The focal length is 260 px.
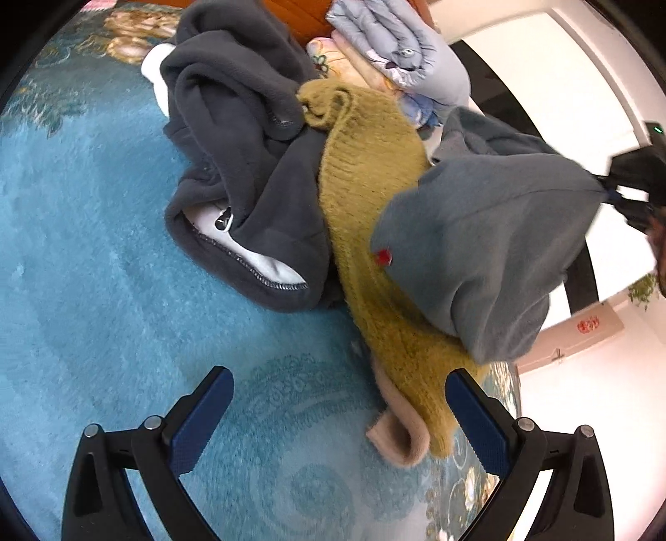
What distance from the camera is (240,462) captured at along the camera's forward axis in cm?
12.2

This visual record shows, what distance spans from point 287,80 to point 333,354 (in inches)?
9.98

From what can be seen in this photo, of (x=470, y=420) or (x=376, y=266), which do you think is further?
(x=376, y=266)

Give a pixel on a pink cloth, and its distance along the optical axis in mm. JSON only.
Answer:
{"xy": [399, 437], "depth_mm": 208}

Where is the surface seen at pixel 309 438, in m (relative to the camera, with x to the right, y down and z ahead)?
(-0.020, 0.108, 0.165)

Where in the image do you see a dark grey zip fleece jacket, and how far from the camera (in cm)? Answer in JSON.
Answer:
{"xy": [246, 167], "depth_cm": 14.4}

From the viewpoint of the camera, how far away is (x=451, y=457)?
0.298 meters

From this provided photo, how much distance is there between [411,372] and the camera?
21.0 cm

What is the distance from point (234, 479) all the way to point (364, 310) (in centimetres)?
15.8

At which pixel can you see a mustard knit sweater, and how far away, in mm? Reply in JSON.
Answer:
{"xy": [366, 174], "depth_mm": 197}

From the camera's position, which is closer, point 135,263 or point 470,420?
point 470,420

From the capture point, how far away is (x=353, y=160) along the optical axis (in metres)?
0.192

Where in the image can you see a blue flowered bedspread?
(83, 259)

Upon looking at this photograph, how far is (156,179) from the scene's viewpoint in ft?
0.473

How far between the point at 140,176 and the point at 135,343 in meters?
0.122

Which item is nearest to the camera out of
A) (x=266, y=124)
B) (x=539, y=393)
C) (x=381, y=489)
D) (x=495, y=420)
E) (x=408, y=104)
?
(x=495, y=420)

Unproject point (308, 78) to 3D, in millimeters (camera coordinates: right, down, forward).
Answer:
(-32, -243, 218)

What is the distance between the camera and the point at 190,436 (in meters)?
0.064

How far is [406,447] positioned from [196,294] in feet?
0.712

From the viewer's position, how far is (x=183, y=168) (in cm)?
16.5

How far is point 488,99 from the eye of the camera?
2.036m
